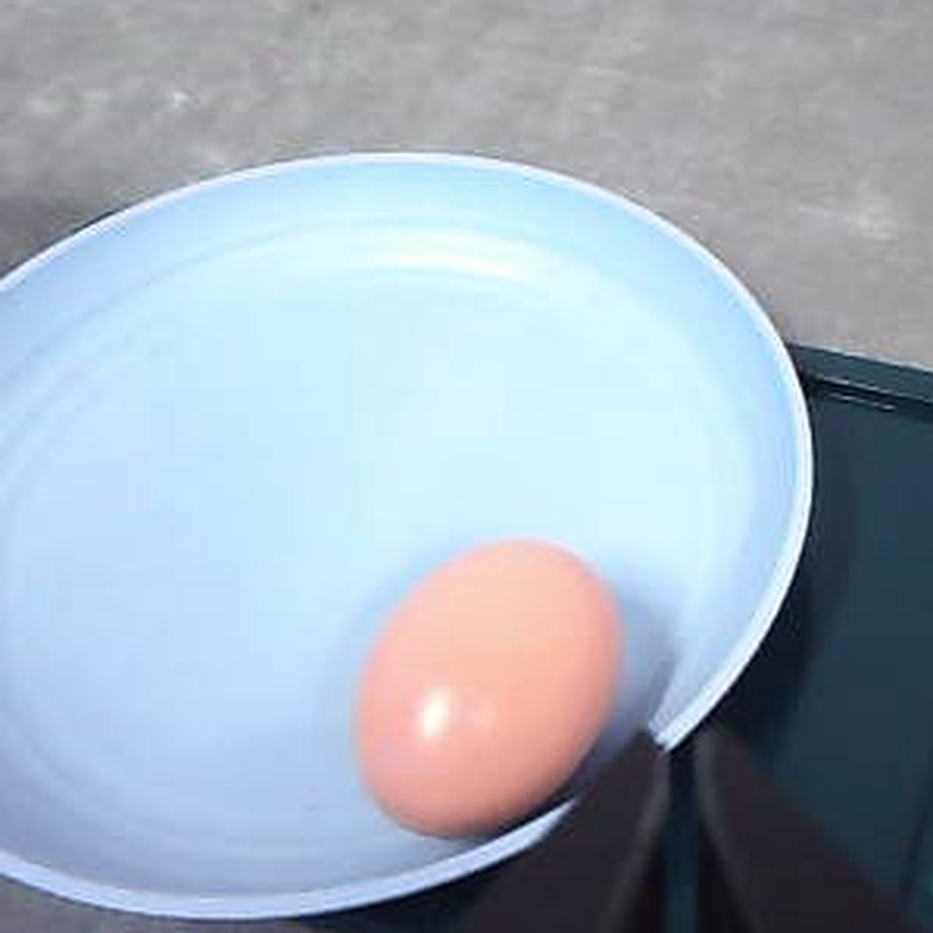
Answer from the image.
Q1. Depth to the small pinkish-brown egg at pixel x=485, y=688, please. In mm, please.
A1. Maybe 240 mm.

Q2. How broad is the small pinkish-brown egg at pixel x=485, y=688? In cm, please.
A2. It's about 4.2 cm across.

